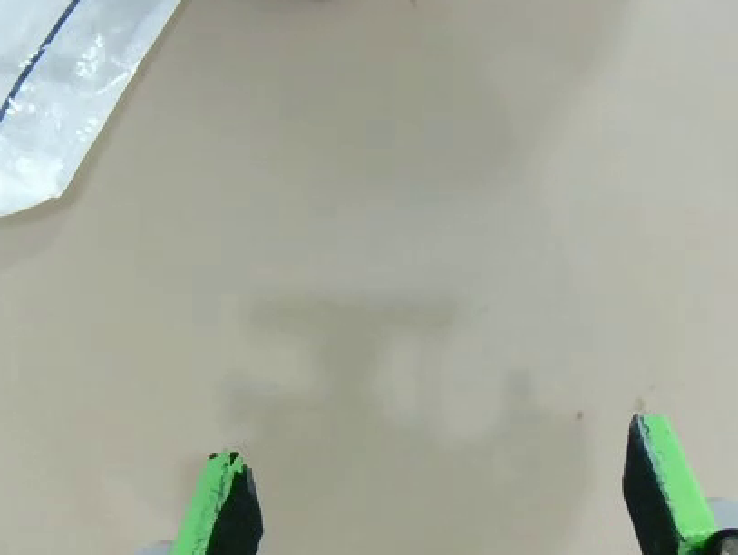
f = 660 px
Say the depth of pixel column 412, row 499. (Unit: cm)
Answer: It's roughly 24.0cm from the lens.
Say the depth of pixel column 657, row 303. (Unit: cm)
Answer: It's roughly 25.5cm from the lens.
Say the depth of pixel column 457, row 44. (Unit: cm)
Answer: It's roughly 26.5cm from the lens.
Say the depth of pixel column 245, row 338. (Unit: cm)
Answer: It's roughly 24.4cm from the lens.
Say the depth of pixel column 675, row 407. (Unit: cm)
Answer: It's roughly 25.0cm from the lens.
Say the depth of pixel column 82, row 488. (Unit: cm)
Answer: It's roughly 23.3cm from the lens.
